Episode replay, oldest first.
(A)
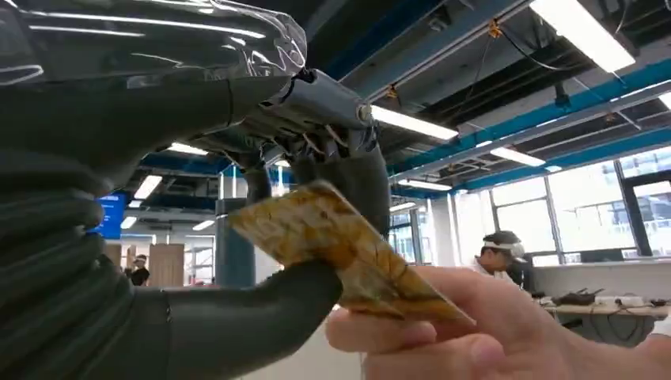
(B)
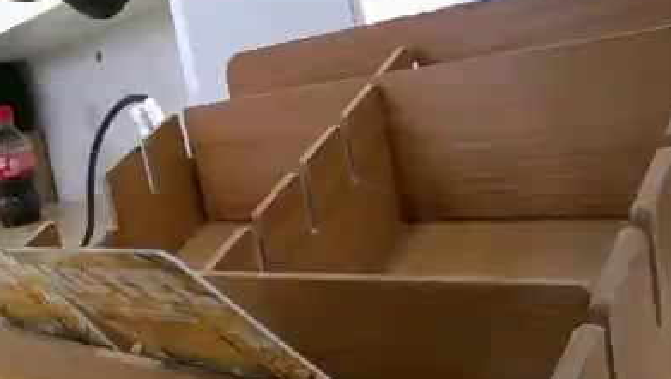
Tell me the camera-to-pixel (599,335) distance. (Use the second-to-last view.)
Roughly 1.88 m.
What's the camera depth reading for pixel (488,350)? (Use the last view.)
Roughly 0.14 m.
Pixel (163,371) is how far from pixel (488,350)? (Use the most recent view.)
Roughly 0.06 m.
